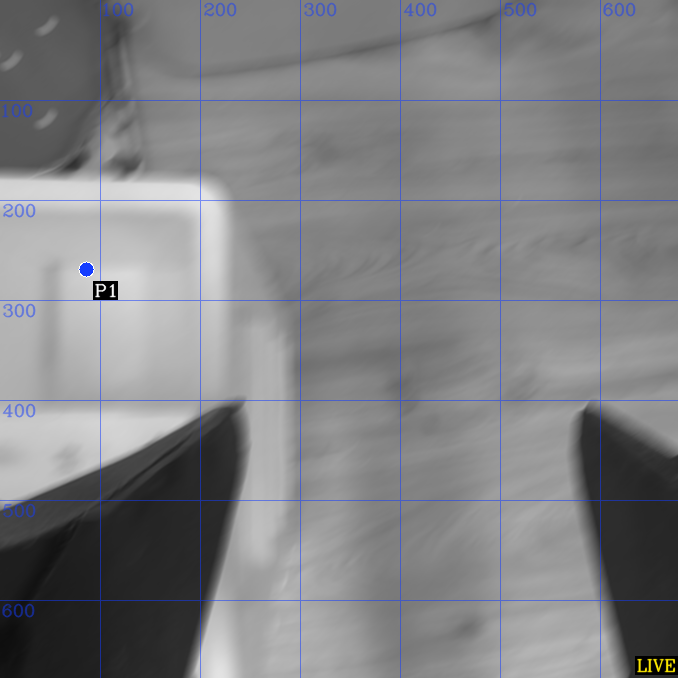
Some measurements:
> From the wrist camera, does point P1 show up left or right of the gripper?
Left
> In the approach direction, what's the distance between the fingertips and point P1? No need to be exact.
About 7 centimeters
